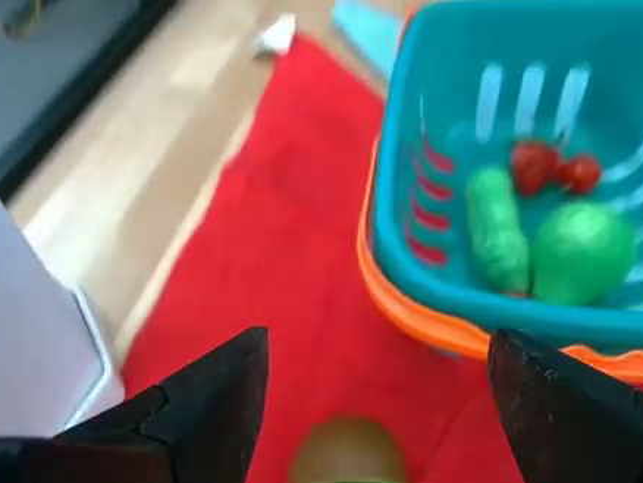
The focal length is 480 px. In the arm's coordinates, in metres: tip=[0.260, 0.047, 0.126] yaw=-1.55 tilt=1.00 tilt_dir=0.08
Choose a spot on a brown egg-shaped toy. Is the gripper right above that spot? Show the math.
Brown egg-shaped toy: at (345, 470)
Where the gripper would land: (389, 463)
Error right in the image: about -0.016 m
Error up in the image: about -0.004 m
Image right, in the arm's axes = (cos(yaw), sin(yaw)) = (cos(-1.55), sin(-1.55)) = (0.021, -1.000)
Image up, in the arm's axes = (-sin(yaw), cos(yaw)) = (1.000, 0.021)
Move = error right * image right + error up * image up = -0.016 * (0.021, -1.000) + (-0.004) * (1.000, 0.021) = (-0.004, 0.016) m
Target = tip + move = (0.260, 0.047) + (-0.004, 0.016) = (0.256, 0.063) m
Length of the move = sqrt((-0.004)^2 + 0.016^2) = 0.016 m
Lined up (within 0.02 m)? 0.016 < 0.02, so yes
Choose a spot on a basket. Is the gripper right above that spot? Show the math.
Basket: at (564, 71)
Where the gripper would land: (389, 463)
Error right in the image: about 0.127 m
Error up in the image: about 0.232 m
Image right, in the arm's axes = (cos(yaw), sin(yaw)) = (cos(-1.55), sin(-1.55)) = (0.021, -1.000)
Image up, in the arm's axes = (-sin(yaw), cos(yaw)) = (1.000, 0.021)
Move = error right * image right + error up * image up = 0.127 * (0.021, -1.000) + 0.232 * (1.000, 0.021) = (0.235, -0.122) m
Target = tip + move = (0.260, 0.047) + (0.235, -0.122) = (0.495, -0.075) m
Length of the move = sqrt(0.235^2 + (-0.122)^2) = 0.265 m
Lined up (within 0.02 m)? 0.265 >= 0.02, so no
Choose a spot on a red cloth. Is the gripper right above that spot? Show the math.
Red cloth: at (264, 272)
Where the gripper would land: (389, 463)
Error right in the image: about -0.067 m
Error up in the image: about 0.121 m
Image right, in the arm's axes = (cos(yaw), sin(yaw)) = (cos(-1.55), sin(-1.55)) = (0.021, -1.000)
Image up, in the arm's axes = (-sin(yaw), cos(yaw)) = (1.000, 0.021)
Move = error right * image right + error up * image up = -0.067 * (0.021, -1.000) + 0.121 * (1.000, 0.021) = (0.120, 0.070) m
Target = tip + move = (0.260, 0.047) + (0.120, 0.070) = (0.380, 0.117) m
Length of the move = sqrt(0.120^2 + 0.070^2) = 0.139 m
Lined up (within 0.02 m)? 0.139 >= 0.02, so no
